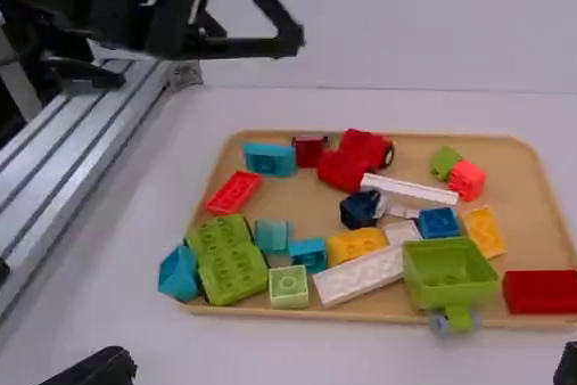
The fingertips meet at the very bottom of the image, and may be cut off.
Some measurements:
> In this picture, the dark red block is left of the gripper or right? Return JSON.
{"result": "right"}
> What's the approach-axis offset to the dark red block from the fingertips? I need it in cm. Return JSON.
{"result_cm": 23.9}
